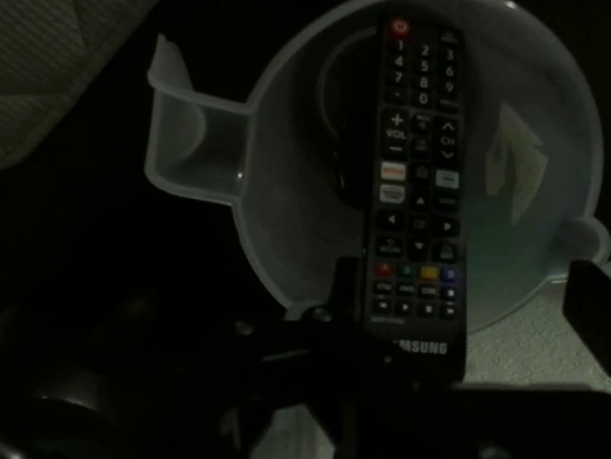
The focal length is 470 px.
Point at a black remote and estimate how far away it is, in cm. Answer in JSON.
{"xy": [412, 276], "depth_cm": 18.1}
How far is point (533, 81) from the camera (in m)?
0.175
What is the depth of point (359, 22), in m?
0.228
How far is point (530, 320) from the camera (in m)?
0.317
